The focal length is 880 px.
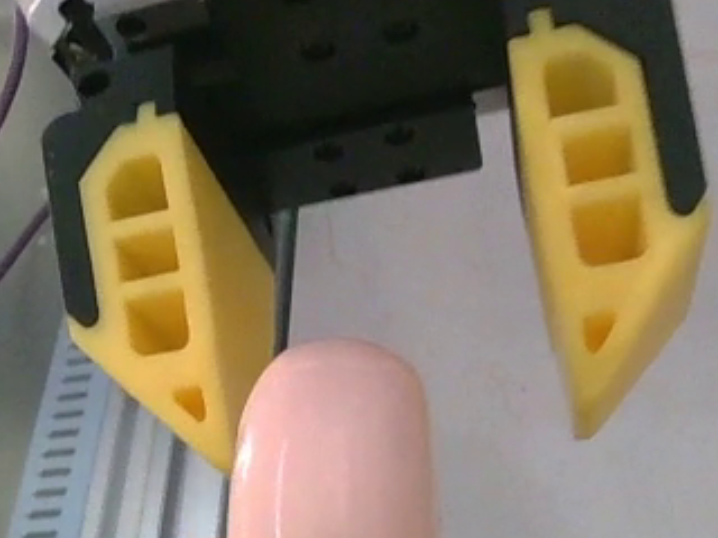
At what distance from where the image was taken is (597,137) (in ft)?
0.448

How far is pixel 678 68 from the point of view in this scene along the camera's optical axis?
137mm

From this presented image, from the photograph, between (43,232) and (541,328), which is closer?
(541,328)

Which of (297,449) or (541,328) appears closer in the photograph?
(297,449)

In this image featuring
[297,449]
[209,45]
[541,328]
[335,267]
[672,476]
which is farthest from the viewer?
[335,267]

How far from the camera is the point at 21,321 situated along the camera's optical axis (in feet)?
1.644

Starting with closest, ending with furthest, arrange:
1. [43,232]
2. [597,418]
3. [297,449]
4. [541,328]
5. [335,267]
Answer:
[297,449] < [597,418] < [541,328] < [335,267] < [43,232]

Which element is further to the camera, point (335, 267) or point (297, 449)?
point (335, 267)

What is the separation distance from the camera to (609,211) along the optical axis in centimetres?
13.5

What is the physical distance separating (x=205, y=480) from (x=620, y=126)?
0.317 m

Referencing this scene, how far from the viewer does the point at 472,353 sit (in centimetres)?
41.5

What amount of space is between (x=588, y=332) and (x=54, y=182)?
9.2 centimetres

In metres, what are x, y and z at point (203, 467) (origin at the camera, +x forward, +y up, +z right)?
(0.412, -0.094, -0.074)

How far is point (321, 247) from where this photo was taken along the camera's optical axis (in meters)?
0.479

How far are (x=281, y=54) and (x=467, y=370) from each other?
0.870ft

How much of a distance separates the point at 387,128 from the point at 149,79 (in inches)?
2.02

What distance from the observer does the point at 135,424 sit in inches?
17.15

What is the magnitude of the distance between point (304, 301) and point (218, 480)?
104mm

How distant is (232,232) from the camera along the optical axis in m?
0.158

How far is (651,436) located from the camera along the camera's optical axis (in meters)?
0.368

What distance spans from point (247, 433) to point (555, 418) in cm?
31.9

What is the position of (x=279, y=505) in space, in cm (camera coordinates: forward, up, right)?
(7.7, -2.1, -0.7)

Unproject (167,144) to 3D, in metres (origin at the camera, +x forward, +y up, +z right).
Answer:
(0.147, 0.021, -0.032)
